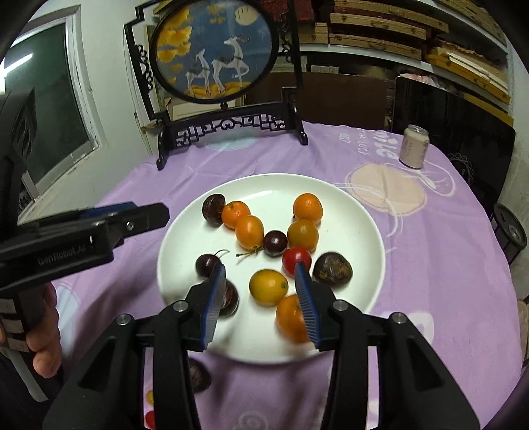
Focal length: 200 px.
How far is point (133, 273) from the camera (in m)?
0.229
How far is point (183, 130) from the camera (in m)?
0.481
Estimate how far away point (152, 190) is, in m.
0.395
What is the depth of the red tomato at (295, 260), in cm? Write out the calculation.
Real size ~ 3.0 cm
Endpoints: (282, 266), (309, 254)
Size in the image = sqrt((309 - 282)**2 + (266 - 254)**2) = 30 px
Distance = focal length * real size / size in the image = 200 * 3.0 / 30 = 20.0 cm
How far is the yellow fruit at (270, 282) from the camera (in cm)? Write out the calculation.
Real size ~ 3.4 cm
Endpoints: (255, 300), (280, 273)
Size in the image = sqrt((280 - 255)**2 + (300 - 273)**2) = 37 px
Distance = focal length * real size / size in the image = 200 * 3.4 / 37 = 18.4 cm
